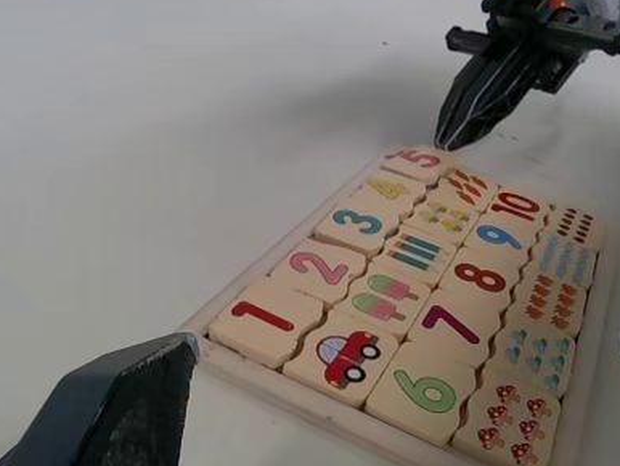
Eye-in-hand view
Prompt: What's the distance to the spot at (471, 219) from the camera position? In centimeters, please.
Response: 29.0 centimeters

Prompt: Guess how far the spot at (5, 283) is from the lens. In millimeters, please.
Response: 214 millimeters

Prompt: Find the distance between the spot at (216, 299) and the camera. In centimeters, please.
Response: 22.1 centimeters

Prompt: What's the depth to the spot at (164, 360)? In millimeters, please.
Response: 87 millimeters

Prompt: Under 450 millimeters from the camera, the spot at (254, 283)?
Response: Yes

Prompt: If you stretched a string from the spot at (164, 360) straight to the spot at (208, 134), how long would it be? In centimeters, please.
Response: 25.4 centimeters

